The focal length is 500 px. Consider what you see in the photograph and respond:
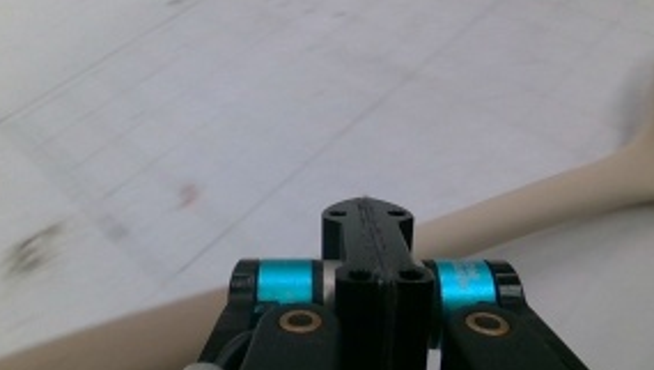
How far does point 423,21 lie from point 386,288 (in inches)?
7.31

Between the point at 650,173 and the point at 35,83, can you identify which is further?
the point at 35,83

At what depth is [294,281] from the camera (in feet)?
0.258

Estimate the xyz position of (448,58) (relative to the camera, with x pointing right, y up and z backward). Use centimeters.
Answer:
(5.0, 5.2, -21.2)

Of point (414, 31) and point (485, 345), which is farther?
point (414, 31)

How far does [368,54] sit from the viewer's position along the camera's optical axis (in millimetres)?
220

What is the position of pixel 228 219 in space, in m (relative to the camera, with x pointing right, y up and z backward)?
(-0.033, -0.012, -0.167)

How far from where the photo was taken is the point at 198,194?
0.175m

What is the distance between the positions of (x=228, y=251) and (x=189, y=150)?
0.170 feet

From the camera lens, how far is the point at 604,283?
0.140 metres

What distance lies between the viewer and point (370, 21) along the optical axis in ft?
0.773

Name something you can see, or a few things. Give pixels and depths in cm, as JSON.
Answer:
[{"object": "handle", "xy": [173, 334], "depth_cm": 12.5}]

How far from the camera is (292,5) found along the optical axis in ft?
0.826

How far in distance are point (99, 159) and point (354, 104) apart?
0.333ft

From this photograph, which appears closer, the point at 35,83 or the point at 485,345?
the point at 485,345

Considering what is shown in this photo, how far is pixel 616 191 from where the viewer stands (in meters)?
0.156

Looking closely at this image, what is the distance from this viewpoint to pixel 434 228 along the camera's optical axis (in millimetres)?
148

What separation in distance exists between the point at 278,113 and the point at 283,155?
0.91 inches
